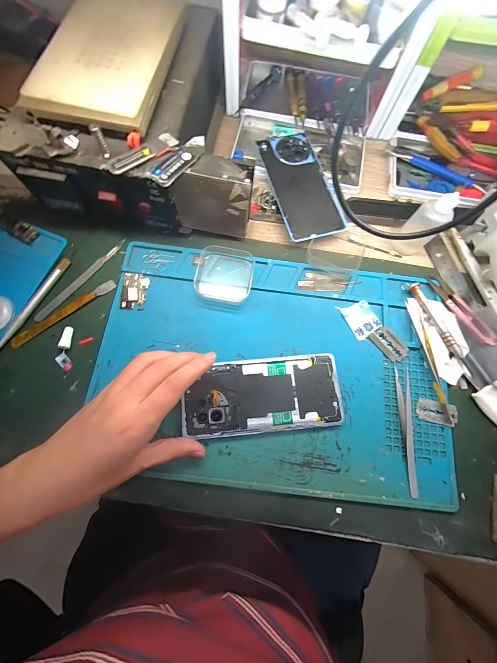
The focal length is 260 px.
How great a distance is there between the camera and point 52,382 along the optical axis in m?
0.271

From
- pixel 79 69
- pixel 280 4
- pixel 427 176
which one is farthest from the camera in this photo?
pixel 427 176

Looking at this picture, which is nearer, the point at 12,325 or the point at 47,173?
the point at 47,173

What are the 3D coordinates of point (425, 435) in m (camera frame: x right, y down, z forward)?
(0.185, 0.109, 0.273)

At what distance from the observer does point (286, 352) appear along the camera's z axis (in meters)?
0.291

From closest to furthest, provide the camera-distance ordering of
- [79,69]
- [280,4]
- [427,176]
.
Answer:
[79,69], [280,4], [427,176]

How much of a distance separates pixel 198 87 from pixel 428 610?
1437 mm

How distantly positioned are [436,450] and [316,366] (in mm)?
148

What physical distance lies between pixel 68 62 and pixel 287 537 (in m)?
0.623

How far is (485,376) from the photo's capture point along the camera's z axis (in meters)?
0.289

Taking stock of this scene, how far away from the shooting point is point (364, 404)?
27.9 cm

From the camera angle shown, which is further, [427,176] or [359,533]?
[427,176]

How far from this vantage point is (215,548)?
15.11 inches

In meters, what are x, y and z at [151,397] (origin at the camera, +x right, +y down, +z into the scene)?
(-0.079, 0.054, 0.213)

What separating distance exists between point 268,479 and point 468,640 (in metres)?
1.008

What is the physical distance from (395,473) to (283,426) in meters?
0.122

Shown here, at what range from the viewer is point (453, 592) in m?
0.796

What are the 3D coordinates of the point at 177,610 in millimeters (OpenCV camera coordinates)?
(-73, 288, 269)

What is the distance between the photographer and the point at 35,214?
0.306 metres

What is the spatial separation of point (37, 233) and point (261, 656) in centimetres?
50.9

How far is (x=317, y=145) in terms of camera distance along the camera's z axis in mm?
369

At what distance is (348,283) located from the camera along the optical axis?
0.313m

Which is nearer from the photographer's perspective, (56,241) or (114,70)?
(114,70)
